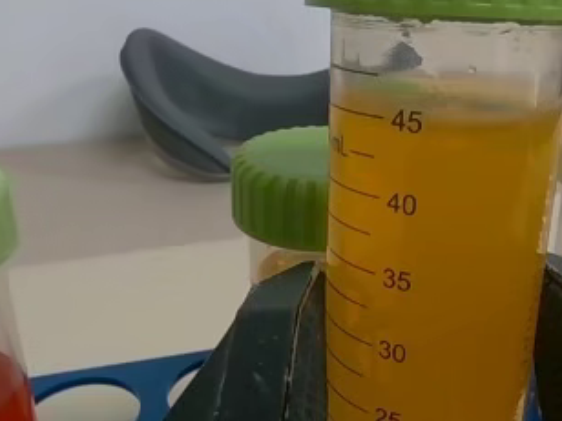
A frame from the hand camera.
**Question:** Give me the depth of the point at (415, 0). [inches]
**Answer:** 3.0 inches

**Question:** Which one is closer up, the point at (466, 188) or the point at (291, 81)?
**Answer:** The point at (466, 188)

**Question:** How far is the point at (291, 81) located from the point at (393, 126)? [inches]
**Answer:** 17.6 inches

